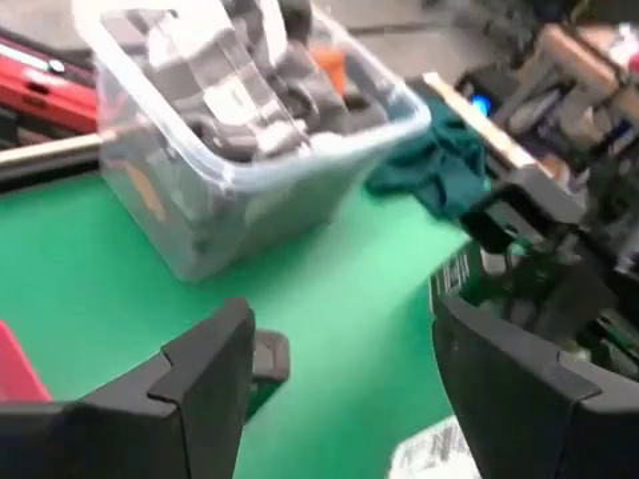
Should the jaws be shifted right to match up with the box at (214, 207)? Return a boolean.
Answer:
false
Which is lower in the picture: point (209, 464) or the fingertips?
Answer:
point (209, 464)
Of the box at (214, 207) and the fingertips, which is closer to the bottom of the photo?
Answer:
the fingertips
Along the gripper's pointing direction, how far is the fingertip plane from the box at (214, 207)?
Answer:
182 mm
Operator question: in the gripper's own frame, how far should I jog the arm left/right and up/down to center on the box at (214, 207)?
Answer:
left 70 mm, then down 21 mm
